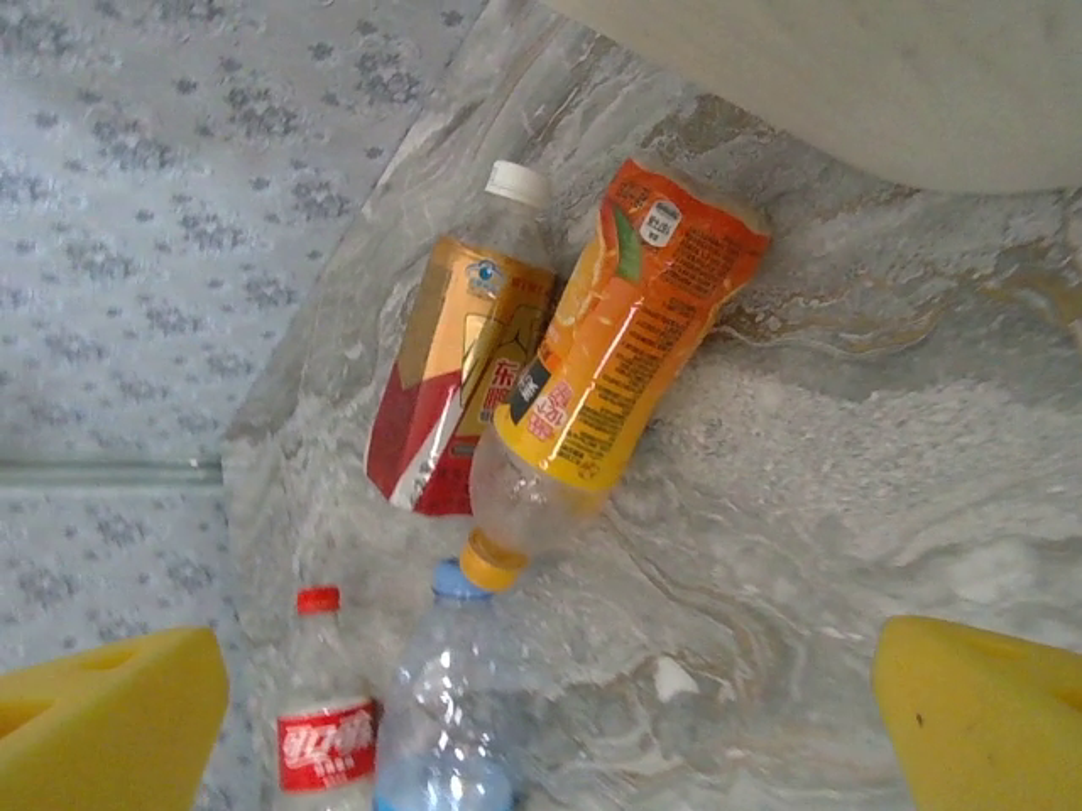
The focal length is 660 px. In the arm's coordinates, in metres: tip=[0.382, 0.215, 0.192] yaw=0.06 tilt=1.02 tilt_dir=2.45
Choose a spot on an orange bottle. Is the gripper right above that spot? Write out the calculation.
Orange bottle: pixel (617, 355)
Going straight down, the gripper lands at: (977, 575)
Error right in the picture ≈ -0.093 m
Error up in the picture ≈ 0.081 m
Picture right, in the arm's axes = (cos(yaw), sin(yaw)) = (cos(0.06), sin(0.06)) = (0.998, 0.060)
Picture up, in the arm's axes = (-sin(yaw), cos(yaw)) = (-0.060, 0.998)
Move = error right × picture right + error up × picture up = -0.093 × (0.998, 0.060) + 0.081 × (-0.060, 0.998) = (-0.098, 0.075) m
Target = tip + move = (0.382, 0.215) + (-0.098, 0.075) = (0.284, 0.290) m
Length of the move = √((-0.098)² + 0.075²) = 0.123 m
Lined up (within 0.02 m)? 0.123 ≥ 0.02, so no
